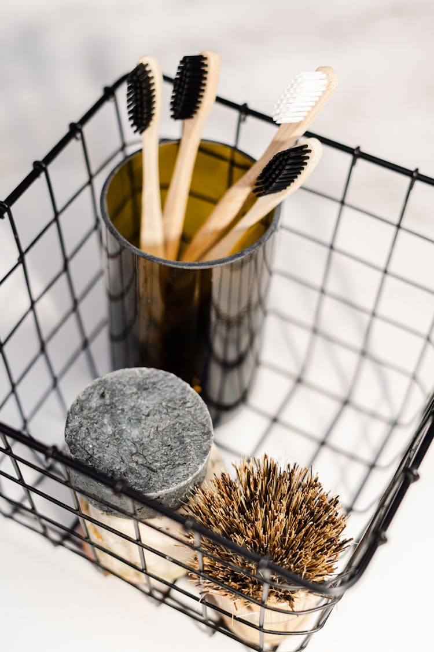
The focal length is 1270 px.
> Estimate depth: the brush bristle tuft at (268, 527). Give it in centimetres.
44.6 cm
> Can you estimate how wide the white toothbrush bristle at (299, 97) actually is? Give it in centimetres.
1.2 cm
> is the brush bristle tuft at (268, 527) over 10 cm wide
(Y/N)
N
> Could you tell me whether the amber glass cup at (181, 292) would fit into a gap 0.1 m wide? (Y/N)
Y
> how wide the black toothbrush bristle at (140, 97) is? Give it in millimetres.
10 mm
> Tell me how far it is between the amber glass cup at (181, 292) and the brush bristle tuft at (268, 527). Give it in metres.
0.100 m
